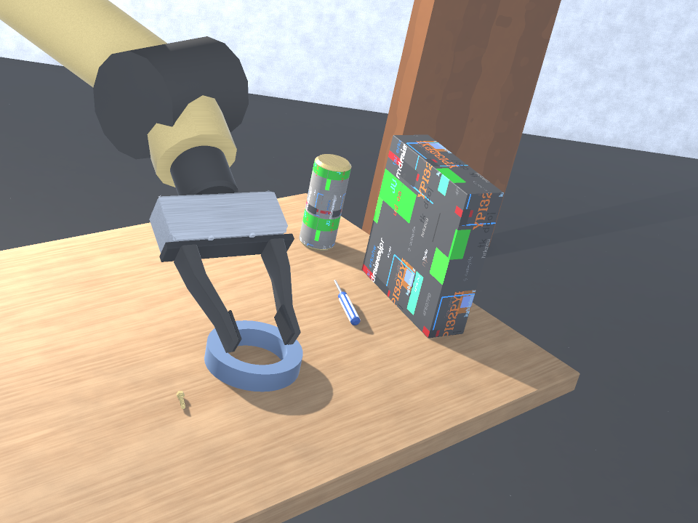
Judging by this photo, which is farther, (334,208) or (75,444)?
(334,208)

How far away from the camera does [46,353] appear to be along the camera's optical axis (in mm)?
1199

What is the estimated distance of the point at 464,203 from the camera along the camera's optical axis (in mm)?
1305

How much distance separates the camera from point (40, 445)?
1.06 m

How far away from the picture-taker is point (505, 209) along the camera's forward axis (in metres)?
3.95

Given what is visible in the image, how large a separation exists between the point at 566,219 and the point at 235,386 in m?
2.94

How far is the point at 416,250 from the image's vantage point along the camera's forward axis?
1.40 m

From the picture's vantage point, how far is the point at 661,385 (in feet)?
9.97

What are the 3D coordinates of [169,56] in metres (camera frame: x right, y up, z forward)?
(-0.140, 0.161, 0.836)

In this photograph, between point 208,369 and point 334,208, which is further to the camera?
point 334,208

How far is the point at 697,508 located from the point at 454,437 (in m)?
1.55

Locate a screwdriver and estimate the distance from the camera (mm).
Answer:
[347, 306], 1402 mm

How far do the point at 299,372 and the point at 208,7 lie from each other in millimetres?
3304

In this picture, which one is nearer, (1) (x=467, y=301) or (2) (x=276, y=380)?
(2) (x=276, y=380)

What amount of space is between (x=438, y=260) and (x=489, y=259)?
2211mm

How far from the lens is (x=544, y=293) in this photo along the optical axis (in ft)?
11.18

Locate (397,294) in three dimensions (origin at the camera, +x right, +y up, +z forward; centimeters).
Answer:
(6.6, -4.5, 145.0)

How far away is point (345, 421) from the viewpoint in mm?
1198
